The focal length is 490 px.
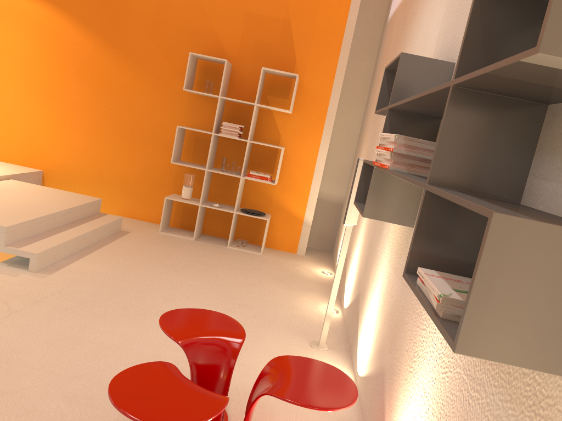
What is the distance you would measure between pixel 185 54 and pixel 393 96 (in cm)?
386

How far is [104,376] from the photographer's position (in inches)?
96.7

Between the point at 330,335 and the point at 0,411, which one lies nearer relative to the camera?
the point at 0,411

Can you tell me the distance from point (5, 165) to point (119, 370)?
13.5 ft

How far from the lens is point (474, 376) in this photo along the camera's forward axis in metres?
1.35

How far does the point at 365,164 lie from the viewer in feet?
9.16

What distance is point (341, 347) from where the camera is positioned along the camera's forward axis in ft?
11.2

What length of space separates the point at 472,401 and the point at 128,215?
16.9 feet

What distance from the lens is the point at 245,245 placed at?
557 centimetres

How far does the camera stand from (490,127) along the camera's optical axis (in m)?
1.27

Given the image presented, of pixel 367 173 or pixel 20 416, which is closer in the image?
pixel 20 416

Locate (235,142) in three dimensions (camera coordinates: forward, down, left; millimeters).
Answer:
(5670, -796, 534)

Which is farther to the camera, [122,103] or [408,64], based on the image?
[122,103]

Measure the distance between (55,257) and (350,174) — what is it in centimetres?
340

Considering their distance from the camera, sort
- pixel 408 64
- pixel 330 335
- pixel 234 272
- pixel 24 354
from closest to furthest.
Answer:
pixel 408 64
pixel 24 354
pixel 330 335
pixel 234 272

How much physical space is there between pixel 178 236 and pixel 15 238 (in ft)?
6.42

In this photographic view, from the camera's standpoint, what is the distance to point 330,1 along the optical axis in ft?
17.6

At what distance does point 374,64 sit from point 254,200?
2211 mm

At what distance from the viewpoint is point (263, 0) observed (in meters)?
5.42

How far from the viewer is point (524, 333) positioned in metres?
0.86

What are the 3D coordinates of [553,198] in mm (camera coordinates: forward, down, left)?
(1135, -29, -635)

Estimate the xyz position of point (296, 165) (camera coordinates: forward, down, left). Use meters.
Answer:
(5.67, -0.52, -0.18)

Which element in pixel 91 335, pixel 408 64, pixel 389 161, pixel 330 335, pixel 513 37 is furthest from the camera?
pixel 330 335
